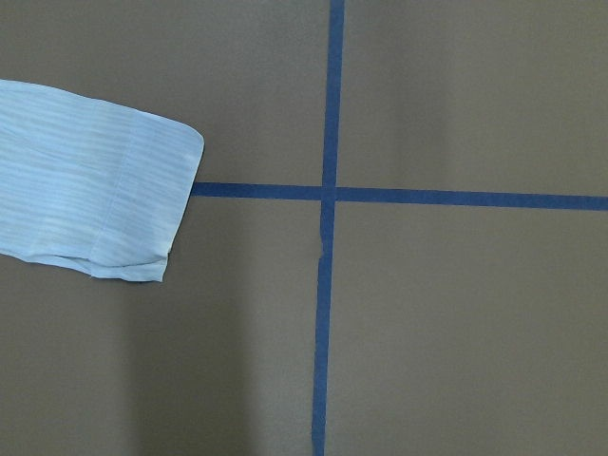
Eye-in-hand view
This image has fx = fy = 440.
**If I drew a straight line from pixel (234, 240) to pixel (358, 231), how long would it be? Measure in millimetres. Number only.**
90

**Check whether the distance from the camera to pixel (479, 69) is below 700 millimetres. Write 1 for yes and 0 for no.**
1

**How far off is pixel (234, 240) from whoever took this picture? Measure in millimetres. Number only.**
316

